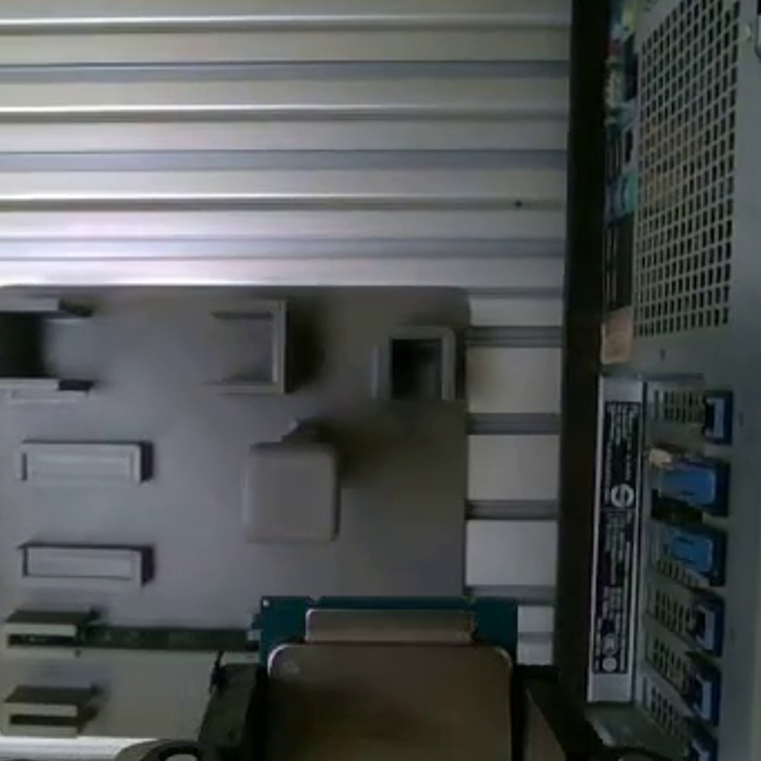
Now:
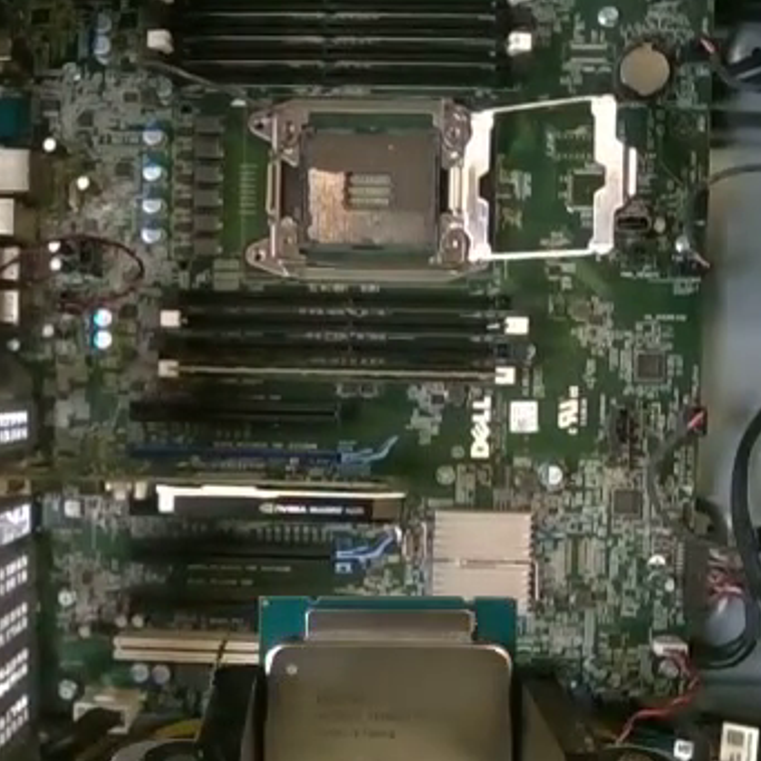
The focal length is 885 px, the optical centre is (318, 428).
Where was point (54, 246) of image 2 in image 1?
hidden
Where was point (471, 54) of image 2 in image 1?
out of view
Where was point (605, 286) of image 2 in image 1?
out of view
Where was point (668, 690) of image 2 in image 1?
out of view
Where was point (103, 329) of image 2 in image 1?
hidden
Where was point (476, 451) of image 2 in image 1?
out of view
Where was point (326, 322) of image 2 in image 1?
out of view
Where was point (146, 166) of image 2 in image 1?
out of view
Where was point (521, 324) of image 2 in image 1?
out of view
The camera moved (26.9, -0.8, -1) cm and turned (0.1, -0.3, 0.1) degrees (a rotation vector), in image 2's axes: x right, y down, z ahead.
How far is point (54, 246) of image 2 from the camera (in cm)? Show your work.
Same point in image 1: hidden, so can't triangulate
Estimated depth ≈ 36.9 cm
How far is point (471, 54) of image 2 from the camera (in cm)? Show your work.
Same point in image 1: out of view, so can't triangulate
Estimated depth ≈ 36.9 cm
